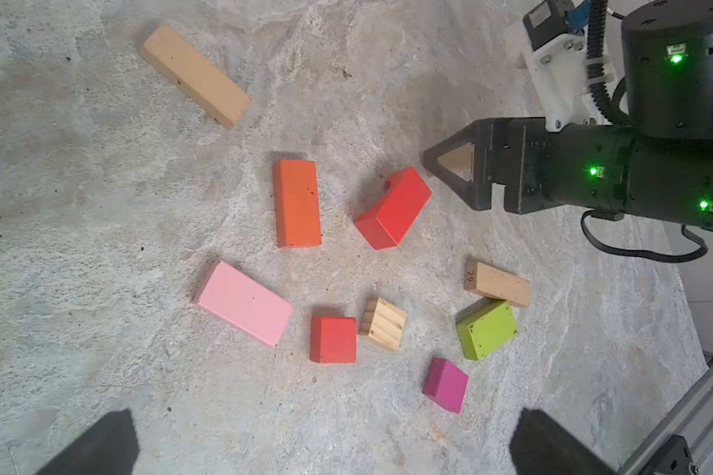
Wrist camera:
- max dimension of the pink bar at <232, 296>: 2.4 inches
